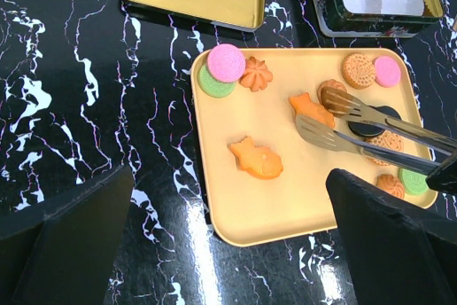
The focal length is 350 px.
Operator: Quick one: the pink disc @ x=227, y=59 narrower than 2.7 cm?
a: No b: Yes
Robot: a: No
Operator: Someone wants to drag the orange cookie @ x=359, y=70 to the pink disc. Do they drag it right or left in the picture?
a: right b: left
Robot: b: left
